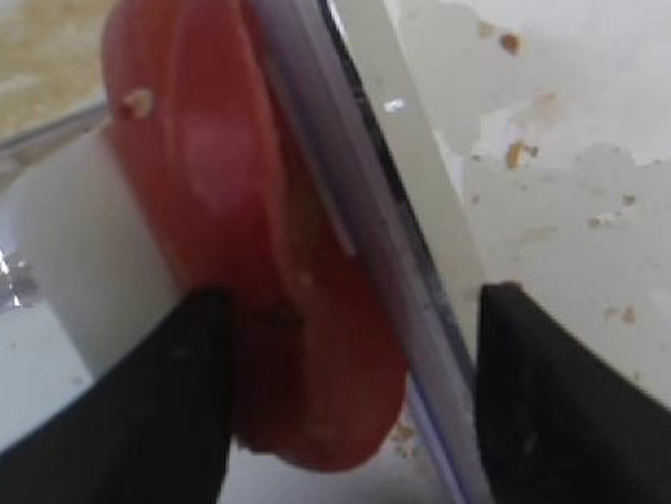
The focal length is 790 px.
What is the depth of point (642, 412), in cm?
8.1
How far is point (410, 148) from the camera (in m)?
0.166
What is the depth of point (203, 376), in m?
0.100
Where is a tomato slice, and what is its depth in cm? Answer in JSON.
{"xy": [207, 148], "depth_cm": 11.0}
